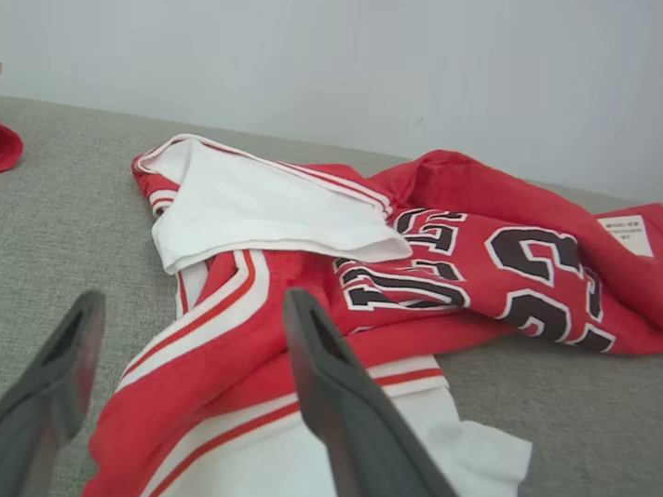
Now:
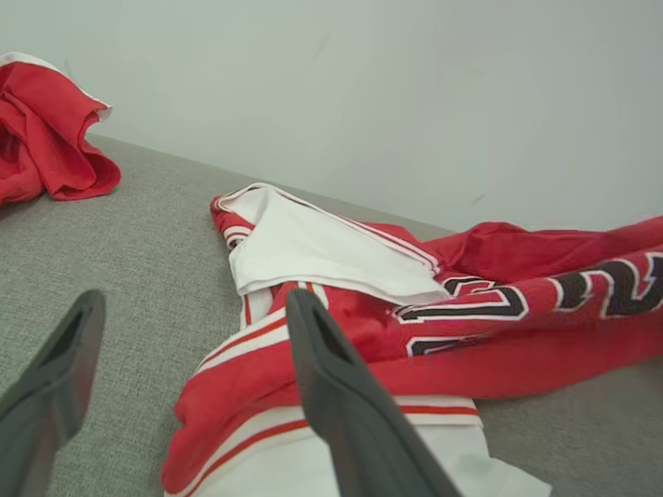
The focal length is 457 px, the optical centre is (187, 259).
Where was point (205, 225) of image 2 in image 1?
[128, 191]
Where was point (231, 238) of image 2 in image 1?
[157, 205]
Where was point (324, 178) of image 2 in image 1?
[260, 114]
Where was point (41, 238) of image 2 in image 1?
out of view
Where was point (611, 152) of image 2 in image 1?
[546, 56]
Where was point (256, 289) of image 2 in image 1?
[187, 266]
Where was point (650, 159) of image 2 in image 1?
[584, 60]
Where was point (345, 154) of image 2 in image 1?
[280, 86]
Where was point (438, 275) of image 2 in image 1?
[390, 217]
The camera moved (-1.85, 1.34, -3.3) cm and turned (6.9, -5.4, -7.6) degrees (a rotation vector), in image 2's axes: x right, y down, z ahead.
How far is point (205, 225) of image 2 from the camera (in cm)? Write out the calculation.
Same point in image 1: (128, 191)
Lens distortion: small
With the camera's turn undone = (128, 191) rotated by (-6.9, 5.4, 7.6) degrees = (177, 242)
Shift in x = 177 - 205 = -28 px
Pixels from centre = 177 - 187 = -10 px
Depth = (focal length · move right - pixels from centre · move ahead) / shift = (457 · (-1.85) - (-10) · (-3.3)) / (-28) = (-845.45 - 33) / (-28) = -878.45 / (-28) = 31.4 cm
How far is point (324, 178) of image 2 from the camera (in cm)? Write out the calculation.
Same point in image 1: (260, 114)
Lens distortion: small
With the camera's turn undone = (260, 114) rotated by (-6.9, 5.4, 7.6) degrees = (317, 184)
Shift in x = 317 - 324 = -7 px, too small to triangulate
Estimated depth ≈ 59.5 cm
